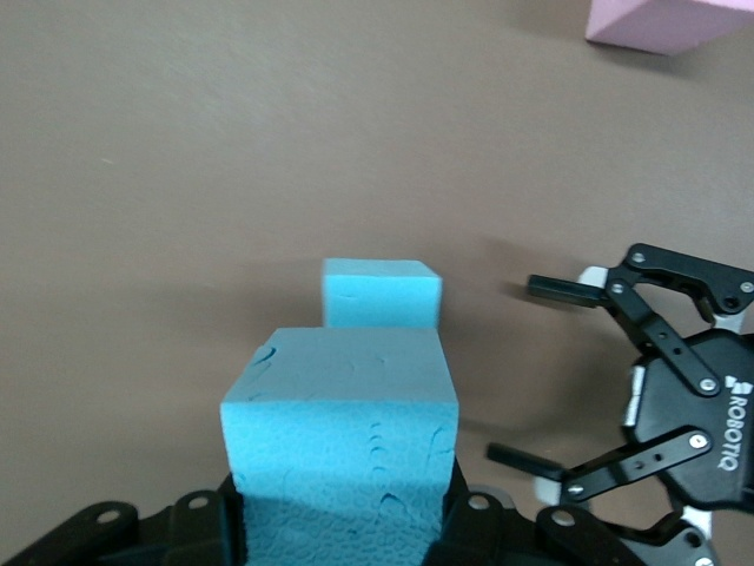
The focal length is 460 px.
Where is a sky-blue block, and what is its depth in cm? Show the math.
Position in the image: (365, 291)
Opposite edges: (322, 293), (441, 293)
Apparent size = 441 - 322 = 119 px
Physical size: about 4.9 cm
Distance = focal length * physical size / apparent size = 460 * 4.9 / 119 = 18.9 cm
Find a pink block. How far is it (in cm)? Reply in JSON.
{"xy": [657, 26], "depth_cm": 24.2}
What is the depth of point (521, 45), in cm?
26.6
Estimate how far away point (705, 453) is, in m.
0.201
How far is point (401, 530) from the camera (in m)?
0.122
